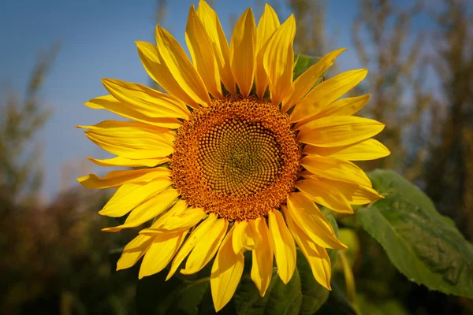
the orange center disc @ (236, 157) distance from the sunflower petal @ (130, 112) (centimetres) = 8.7
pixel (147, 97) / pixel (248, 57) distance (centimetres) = 7.4
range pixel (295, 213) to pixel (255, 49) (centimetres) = 10.7
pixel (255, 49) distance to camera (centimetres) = 39.7
